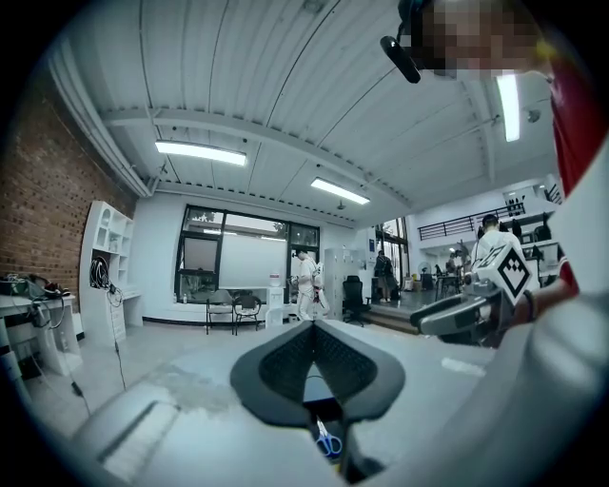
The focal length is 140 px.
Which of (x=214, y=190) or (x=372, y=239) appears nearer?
(x=214, y=190)

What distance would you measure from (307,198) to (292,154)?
1349mm

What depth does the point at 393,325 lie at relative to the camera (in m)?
2.362

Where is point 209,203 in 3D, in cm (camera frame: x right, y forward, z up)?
(-219.0, 275.8, 96.9)

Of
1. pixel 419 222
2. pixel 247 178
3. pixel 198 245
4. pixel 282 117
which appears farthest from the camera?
pixel 419 222

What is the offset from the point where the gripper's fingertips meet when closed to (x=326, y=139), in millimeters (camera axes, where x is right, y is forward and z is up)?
(234, 1474, 1435)

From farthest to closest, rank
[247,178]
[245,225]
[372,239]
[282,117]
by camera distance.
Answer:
[372,239]
[245,225]
[247,178]
[282,117]

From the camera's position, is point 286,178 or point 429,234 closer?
point 286,178

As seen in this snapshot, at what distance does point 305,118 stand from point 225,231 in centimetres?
275.8

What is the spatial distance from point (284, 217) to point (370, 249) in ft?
10.236

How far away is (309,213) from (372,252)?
2673 millimetres

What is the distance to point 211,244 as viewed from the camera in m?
2.818

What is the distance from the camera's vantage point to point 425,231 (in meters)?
5.166

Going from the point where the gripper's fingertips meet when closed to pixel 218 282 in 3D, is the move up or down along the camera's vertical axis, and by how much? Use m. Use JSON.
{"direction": "down", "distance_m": 0.743}

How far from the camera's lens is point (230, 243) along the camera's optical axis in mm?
3026

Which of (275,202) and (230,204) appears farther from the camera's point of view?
(275,202)

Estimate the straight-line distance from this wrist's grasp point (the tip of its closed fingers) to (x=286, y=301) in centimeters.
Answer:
361.0

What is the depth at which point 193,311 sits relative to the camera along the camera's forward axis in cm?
225.8

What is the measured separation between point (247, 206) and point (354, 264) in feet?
9.951

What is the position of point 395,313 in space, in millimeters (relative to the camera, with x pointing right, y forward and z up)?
(1809, 2543, -1394)

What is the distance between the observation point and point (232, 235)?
3069 mm

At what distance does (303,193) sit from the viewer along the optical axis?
297.3 centimetres

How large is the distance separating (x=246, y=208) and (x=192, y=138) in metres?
1.908

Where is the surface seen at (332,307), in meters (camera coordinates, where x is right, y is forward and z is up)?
(0.589, 3.257, -1.478)

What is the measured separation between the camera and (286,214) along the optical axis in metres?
3.553

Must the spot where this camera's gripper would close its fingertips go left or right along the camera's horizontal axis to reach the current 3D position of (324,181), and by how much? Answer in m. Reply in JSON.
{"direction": "right", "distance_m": 0.224}

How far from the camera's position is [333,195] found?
9.866 feet
